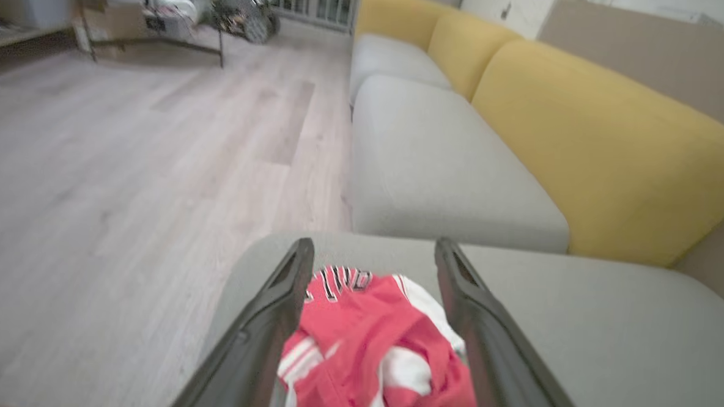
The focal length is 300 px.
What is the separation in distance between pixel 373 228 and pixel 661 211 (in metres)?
0.681

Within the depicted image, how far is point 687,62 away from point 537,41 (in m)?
0.798

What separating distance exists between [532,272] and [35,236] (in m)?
1.275

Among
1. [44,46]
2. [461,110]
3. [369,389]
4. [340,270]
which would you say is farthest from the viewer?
[44,46]

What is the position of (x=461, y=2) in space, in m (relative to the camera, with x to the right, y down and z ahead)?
(0.949, -1.915, 2.845)

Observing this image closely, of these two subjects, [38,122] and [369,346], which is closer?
[369,346]

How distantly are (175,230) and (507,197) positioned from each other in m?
0.999

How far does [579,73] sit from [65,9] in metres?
2.625

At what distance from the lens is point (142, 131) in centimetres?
135.5

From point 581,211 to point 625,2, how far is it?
128.5 centimetres

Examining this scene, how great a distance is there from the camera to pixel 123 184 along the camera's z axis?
1080mm

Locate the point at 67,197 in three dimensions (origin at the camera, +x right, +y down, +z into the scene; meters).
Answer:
(-0.936, -0.019, 0.984)

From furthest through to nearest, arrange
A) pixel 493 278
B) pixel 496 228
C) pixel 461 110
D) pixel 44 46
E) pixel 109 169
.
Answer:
pixel 44 46 → pixel 461 110 → pixel 109 169 → pixel 496 228 → pixel 493 278

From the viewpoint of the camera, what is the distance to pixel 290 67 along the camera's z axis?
8.220ft

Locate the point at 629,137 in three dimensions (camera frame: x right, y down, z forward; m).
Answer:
(0.673, -0.165, 0.737)

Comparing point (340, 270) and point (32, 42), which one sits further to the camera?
point (32, 42)

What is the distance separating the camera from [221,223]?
1033 mm

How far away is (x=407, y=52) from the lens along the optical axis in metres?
2.152

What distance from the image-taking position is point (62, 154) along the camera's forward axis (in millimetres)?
1136

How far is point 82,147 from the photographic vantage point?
1.189 meters

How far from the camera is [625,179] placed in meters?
0.720

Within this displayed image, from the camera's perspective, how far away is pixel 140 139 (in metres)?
1.309

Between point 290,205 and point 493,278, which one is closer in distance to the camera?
point 493,278
